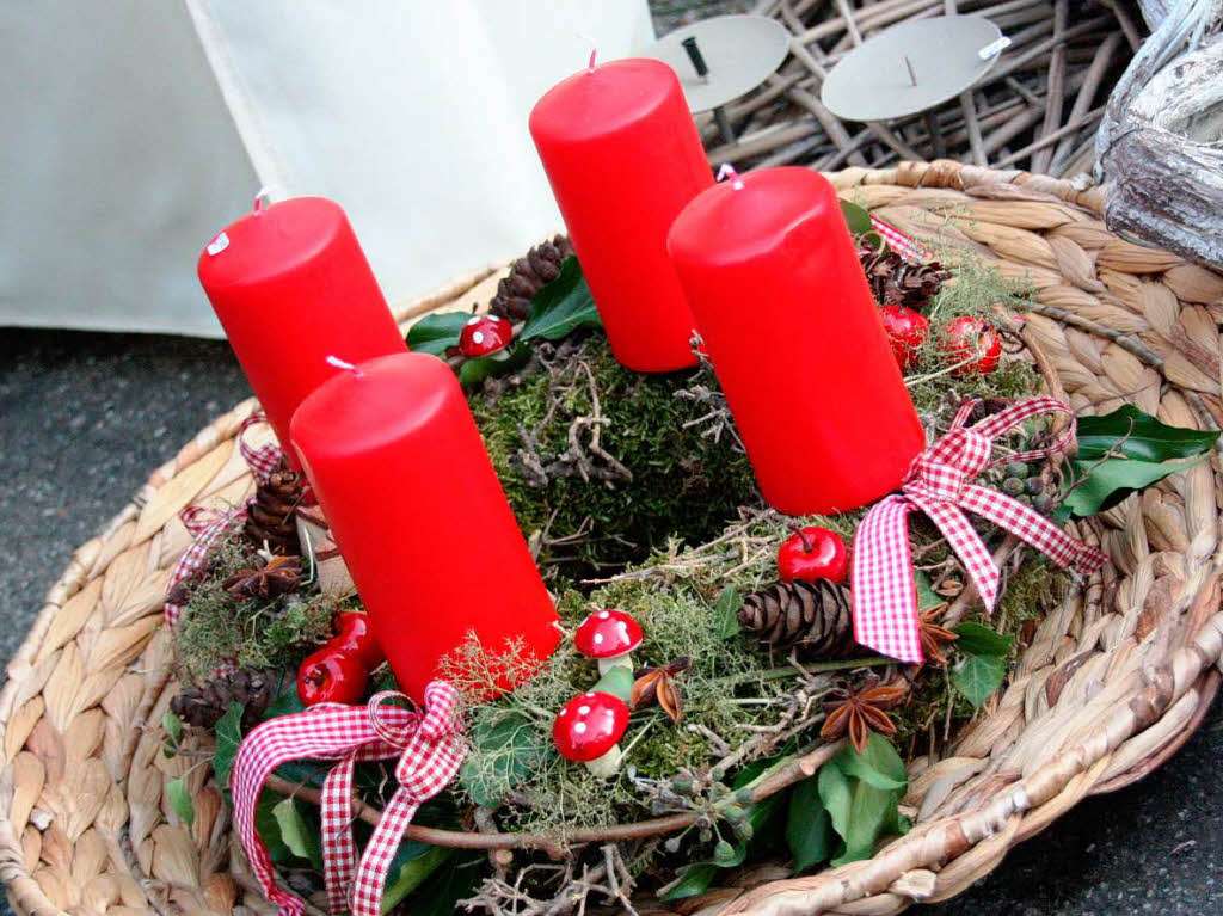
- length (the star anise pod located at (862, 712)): 3.0cm.
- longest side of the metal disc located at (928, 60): 8.6cm.
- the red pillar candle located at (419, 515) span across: 5.2cm.
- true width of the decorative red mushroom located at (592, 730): 2.3cm.
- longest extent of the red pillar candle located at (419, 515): 10.6cm.
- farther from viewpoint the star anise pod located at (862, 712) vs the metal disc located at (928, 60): The metal disc.
